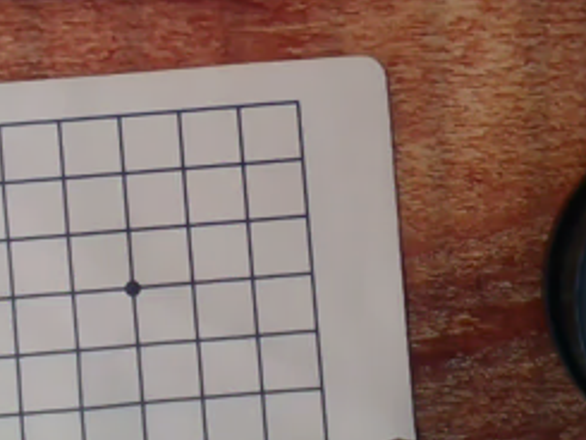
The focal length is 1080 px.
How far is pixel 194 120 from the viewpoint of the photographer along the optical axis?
0.42 meters

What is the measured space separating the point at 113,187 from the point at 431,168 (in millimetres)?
126

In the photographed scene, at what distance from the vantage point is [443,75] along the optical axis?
1.405ft

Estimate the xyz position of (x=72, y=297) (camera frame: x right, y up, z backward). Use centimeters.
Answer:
(-8.6, -3.1, -42.3)

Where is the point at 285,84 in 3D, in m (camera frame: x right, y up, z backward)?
(-0.003, 0.053, -0.424)

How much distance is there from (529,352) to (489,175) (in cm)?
7.2

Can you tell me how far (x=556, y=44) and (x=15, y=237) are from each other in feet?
0.74

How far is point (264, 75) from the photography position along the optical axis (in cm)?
42.3

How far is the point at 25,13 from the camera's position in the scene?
0.42 meters

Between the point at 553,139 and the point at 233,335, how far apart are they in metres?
0.15

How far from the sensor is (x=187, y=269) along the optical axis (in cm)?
42.5

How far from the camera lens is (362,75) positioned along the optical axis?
42.6 centimetres

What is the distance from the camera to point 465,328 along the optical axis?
0.43m

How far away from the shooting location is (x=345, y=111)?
426 millimetres

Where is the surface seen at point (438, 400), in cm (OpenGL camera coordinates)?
(5.7, -7.1, -43.6)

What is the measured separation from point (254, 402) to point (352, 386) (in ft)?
0.13

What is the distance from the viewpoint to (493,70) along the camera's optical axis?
0.43 m

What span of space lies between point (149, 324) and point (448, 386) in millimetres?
121
